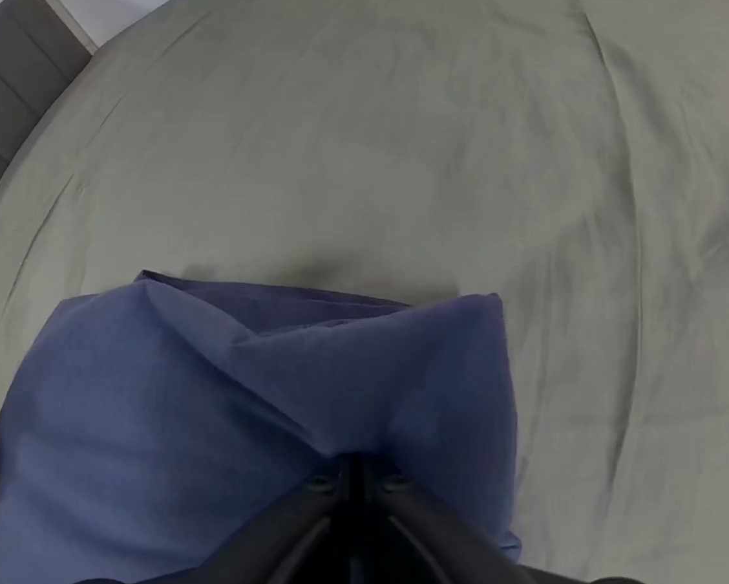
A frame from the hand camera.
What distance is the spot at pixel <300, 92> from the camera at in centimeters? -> About 22.1 centimeters.
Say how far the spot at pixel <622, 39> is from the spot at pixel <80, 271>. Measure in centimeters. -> About 41.8 centimeters.
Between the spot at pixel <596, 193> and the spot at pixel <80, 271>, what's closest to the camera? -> The spot at pixel <596, 193>.
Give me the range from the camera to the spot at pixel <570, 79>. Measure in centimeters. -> About 16.8 centimeters.
